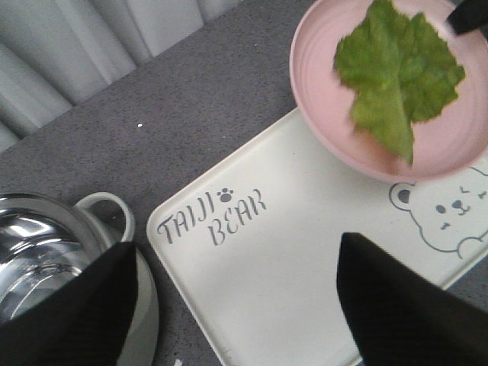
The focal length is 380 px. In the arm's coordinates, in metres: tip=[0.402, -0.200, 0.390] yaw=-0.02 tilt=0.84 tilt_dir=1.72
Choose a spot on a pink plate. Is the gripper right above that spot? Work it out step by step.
Pink plate: pixel (451, 140)
Spot straight below the gripper: (282, 322)
Error right in the image ≈ 0.170 m
Error up in the image ≈ 0.152 m
Image right, in the arm's axes = (cos(yaw), sin(yaw)) = (cos(-0.02), sin(-0.02)) = (1.000, -0.020)
Image up, in the arm's axes = (-sin(yaw), cos(yaw)) = (0.020, 1.000)
Move = error right * image right + error up * image up = 0.170 * (1.000, -0.020) + 0.152 * (0.020, 1.000) = (0.173, 0.149) m
New position = tip + move = (0.402, -0.200) + (0.173, 0.149) = (0.575, -0.051) m
Length of the move = sqrt(0.173^2 + 0.149^2) = 0.228 m
Lined up (within 0.02 m)? 0.228 >= 0.02, so no
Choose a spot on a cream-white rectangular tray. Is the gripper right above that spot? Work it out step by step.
Cream-white rectangular tray: pixel (246, 240)
Spot straight below the gripper: (282, 322)
Error right in the image ≈ -0.037 m
Error up in the image ≈ 0.089 m
Image right, in the arm's axes = (cos(yaw), sin(yaw)) = (cos(-0.02), sin(-0.02)) = (1.000, -0.020)
Image up, in the arm's axes = (-sin(yaw), cos(yaw)) = (0.020, 1.000)
Move = error right * image right + error up * image up = -0.037 * (1.000, -0.020) + 0.089 * (0.020, 1.000) = (-0.035, 0.090) m
New position = tip + move = (0.402, -0.200) + (-0.035, 0.090) = (0.367, -0.110) m
Length of the move = sqrt((-0.035)^2 + 0.090^2) = 0.097 m
Lined up (within 0.02 m)? 0.097 >= 0.02, so no
